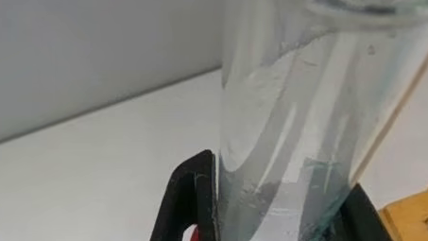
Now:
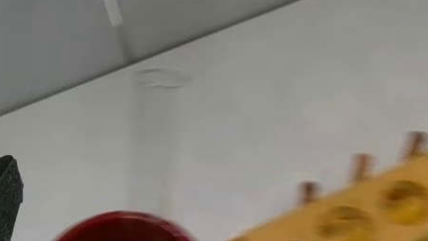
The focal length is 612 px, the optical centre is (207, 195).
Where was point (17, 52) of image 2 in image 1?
[167, 40]
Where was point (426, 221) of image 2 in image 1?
out of view
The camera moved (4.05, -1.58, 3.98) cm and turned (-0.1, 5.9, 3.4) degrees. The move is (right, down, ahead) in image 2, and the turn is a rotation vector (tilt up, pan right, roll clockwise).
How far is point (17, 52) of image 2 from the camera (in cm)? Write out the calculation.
Match in image 1: (167, 40)
Lens distortion: small
Without the rotation = (167, 40) rotated by (0.1, -5.9, -3.4) degrees = (94, 41)
Disparity in x = 94 - 17 = 77 px
Pixels from centre = 94 - 207 = -113 px
Depth = (focal length * move right - pixels from centre * move ahead) / disparity = (612 * 4.05 - (-113) * 3.98) / 77 = (2478.6 - (-449.74)) / 77 = 2928.34 / 77 = 38.0 cm
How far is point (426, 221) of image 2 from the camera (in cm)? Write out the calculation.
Match in image 1: out of view, so can't triangulate
Depth: about 26.1 cm
